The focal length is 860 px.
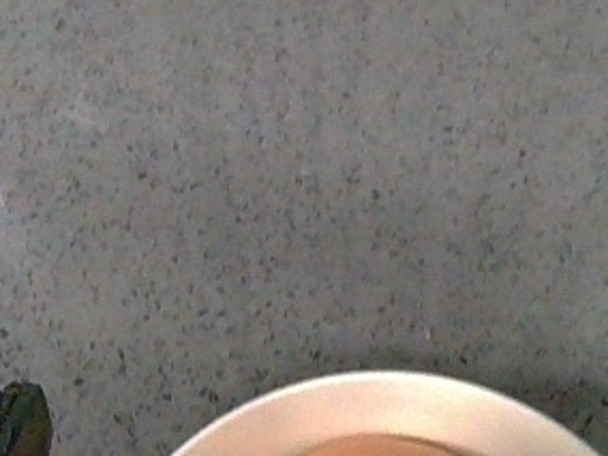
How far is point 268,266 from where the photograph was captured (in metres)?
0.25

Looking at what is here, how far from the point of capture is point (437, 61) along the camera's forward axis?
11.73 inches

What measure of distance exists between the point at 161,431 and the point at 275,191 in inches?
3.26

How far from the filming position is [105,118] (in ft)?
0.94

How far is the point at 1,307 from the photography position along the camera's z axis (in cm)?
24.4

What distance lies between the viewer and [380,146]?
0.28m

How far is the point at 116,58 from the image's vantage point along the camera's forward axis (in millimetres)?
301

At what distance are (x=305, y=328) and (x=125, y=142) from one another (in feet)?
0.30

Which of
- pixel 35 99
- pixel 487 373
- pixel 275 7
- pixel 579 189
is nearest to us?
pixel 487 373

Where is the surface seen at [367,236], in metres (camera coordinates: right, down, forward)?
(0.019, 0.003, 0.255)

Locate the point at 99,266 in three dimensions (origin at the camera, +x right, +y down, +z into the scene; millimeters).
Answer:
(-60, 11, 252)

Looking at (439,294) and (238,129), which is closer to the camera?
(439,294)

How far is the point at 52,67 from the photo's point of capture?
0.983 feet

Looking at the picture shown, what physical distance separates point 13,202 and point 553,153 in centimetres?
17.1

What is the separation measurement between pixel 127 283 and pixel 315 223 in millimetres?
58

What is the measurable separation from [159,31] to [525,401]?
18.2 cm

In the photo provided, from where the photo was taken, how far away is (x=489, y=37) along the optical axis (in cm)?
30.5

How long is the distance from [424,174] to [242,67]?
0.251ft

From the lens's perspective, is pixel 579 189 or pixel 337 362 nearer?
pixel 337 362

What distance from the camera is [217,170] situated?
271 millimetres

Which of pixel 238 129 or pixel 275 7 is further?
pixel 275 7

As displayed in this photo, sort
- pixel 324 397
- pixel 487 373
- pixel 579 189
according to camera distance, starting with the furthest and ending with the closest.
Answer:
pixel 579 189 → pixel 487 373 → pixel 324 397

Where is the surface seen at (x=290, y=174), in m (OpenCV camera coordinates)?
(-0.004, -0.017, 0.270)
